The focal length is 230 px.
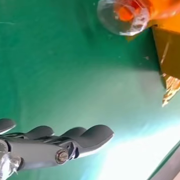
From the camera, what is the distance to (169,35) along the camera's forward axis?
0.386 meters

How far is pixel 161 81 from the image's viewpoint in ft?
1.571

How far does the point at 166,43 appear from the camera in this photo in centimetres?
40.2

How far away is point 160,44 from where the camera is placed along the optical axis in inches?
16.12

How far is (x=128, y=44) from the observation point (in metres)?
0.363

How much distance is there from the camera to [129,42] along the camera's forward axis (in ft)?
1.190
